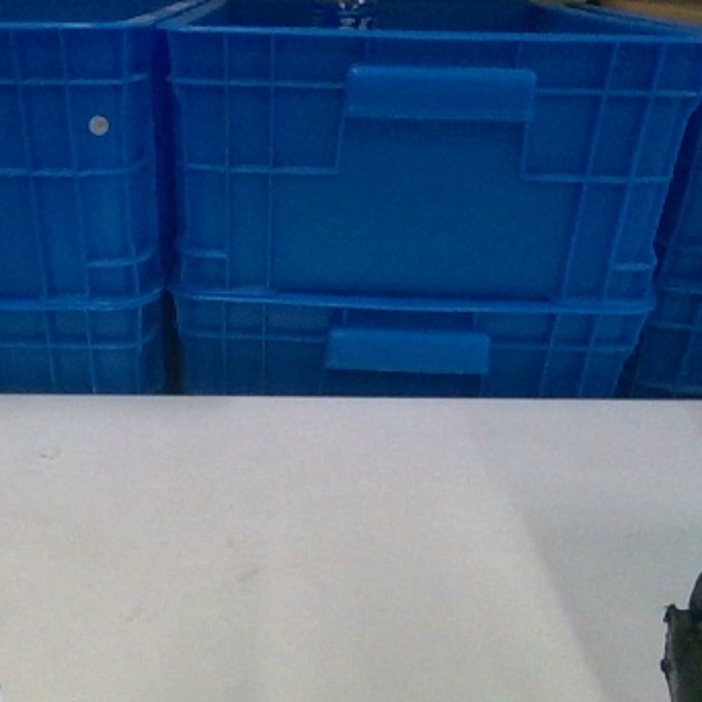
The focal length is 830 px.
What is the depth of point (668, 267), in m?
0.562
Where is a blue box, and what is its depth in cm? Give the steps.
Position in the image: (481, 144)
Edge pixels: (178, 139), (675, 151)
Span in pixels = sqrt((675 - 178)**2 + (151 - 139)**2) = 497 px
Real span ~ 29.4 cm
Distance = focal length * real span / span in pixels = 830 * 29.4 / 497 = 49.1 cm
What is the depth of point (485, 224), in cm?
51.0
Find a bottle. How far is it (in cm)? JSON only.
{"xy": [343, 1], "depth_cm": 75.0}
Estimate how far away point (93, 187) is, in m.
0.478
